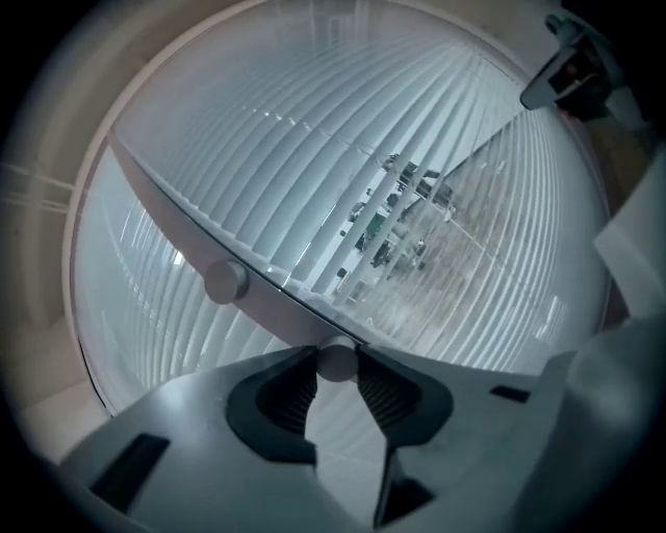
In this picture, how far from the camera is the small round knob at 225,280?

10.0 cm

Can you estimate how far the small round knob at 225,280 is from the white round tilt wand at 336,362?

9.6 cm

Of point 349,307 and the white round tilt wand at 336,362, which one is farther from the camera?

point 349,307

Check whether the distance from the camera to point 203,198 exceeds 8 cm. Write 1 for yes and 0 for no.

1

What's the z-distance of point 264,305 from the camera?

10.4 cm

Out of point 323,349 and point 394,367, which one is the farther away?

point 323,349

